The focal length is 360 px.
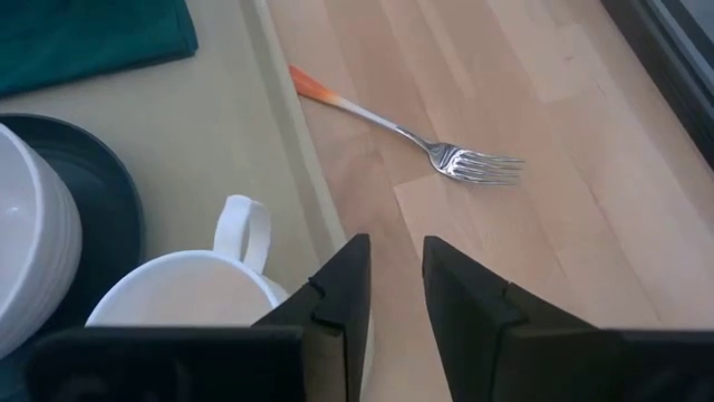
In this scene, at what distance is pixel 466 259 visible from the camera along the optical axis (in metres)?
0.089

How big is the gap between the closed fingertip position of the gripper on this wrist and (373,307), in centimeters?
14.2

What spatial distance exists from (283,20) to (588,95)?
26.6cm

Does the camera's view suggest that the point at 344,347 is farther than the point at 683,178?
No

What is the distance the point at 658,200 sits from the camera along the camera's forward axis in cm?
27.2

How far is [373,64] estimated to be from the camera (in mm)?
302

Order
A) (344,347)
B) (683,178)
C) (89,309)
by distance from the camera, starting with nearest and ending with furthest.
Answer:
(344,347)
(89,309)
(683,178)

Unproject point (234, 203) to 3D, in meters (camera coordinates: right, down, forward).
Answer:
(-0.060, 0.001, 0.177)

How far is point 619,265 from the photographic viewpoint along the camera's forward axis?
0.256 meters

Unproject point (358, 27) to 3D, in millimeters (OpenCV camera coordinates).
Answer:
(1, -151, 313)

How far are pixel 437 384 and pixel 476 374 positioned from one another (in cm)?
18.3

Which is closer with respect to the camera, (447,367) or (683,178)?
(447,367)

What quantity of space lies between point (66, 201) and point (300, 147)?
0.467 ft

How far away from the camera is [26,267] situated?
16.4 cm

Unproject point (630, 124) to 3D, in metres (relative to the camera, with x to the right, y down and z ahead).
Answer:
(0.222, -0.062, 0.291)

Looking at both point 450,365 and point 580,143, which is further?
point 580,143

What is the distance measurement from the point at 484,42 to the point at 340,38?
12.5 centimetres

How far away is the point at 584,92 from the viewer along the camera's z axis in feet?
0.984

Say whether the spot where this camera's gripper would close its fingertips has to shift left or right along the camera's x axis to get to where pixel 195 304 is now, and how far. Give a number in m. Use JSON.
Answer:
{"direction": "left", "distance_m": 0.084}

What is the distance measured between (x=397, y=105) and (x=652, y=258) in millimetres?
217

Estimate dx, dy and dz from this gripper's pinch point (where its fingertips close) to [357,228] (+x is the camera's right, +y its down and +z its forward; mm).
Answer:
(-10, 1, 149)

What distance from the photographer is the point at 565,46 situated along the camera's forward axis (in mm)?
314

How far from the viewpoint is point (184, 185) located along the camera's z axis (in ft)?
0.859

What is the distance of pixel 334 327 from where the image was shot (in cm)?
6.1

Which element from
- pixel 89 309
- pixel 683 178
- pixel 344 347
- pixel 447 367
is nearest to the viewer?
pixel 344 347

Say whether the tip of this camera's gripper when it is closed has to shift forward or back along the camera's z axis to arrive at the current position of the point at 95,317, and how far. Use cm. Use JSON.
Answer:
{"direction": "forward", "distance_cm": 3.7}

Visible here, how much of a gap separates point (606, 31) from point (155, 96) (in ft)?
1.277
